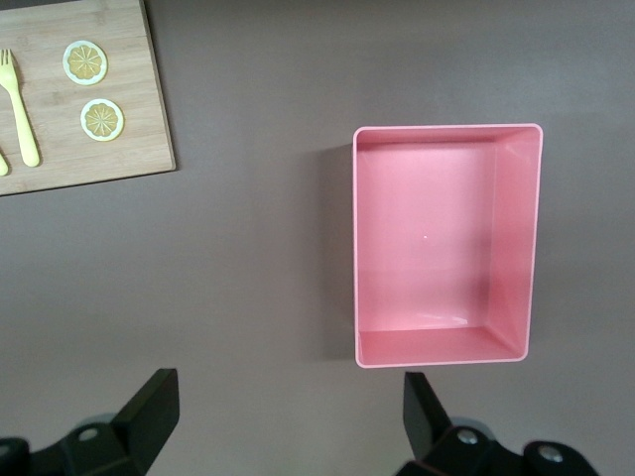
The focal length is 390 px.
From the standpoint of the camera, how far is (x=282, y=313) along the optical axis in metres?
0.616

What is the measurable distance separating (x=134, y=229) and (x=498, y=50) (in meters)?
0.608

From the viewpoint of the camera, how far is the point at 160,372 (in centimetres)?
14.4

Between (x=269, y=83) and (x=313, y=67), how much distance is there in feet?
0.222

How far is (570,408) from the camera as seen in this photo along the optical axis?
65.9 centimetres

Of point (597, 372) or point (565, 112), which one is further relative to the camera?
point (597, 372)

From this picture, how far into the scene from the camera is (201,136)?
0.567m

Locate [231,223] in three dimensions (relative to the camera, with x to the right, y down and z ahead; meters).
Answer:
(-0.136, -0.025, 0.590)

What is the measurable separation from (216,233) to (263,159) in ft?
0.442

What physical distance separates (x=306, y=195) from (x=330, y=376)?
300 mm

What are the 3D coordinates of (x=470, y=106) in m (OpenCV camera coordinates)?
(0.226, -0.200, 0.572)

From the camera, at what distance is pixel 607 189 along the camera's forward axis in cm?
59.9

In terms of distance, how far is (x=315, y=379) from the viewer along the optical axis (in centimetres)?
63.6

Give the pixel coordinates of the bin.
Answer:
[359, 248]

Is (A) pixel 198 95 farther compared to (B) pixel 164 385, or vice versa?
(A) pixel 198 95

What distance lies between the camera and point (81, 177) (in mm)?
559

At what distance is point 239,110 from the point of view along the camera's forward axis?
1.847 feet

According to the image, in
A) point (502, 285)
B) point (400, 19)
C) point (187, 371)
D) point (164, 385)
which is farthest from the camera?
point (187, 371)
